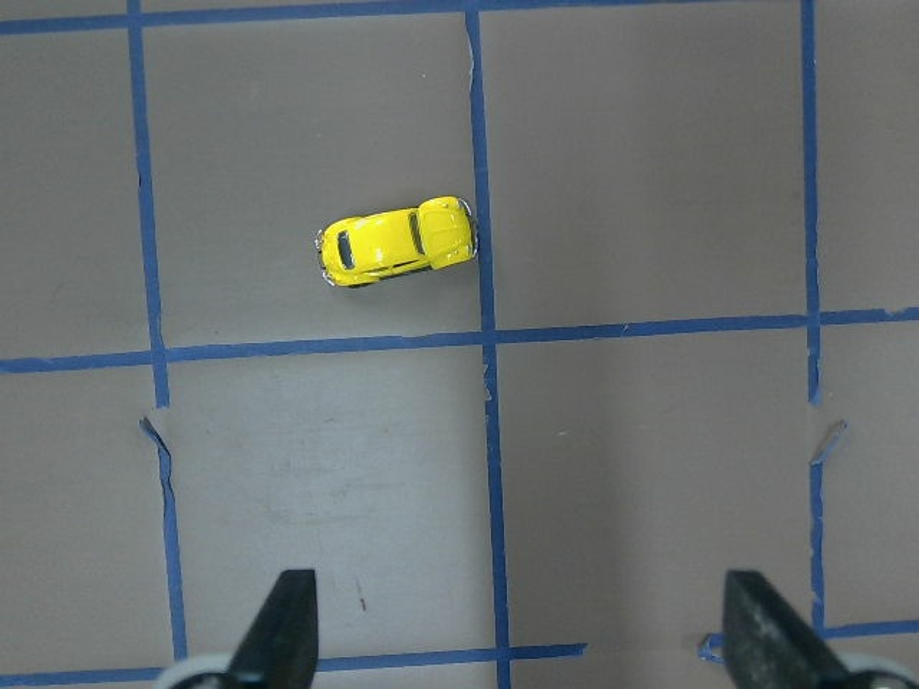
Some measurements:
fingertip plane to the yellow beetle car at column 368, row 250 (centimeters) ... 30.5
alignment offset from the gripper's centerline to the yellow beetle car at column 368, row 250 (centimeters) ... left: 7.8, up: 9.2
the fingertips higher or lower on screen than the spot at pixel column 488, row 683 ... higher
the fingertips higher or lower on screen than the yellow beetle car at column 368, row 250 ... lower
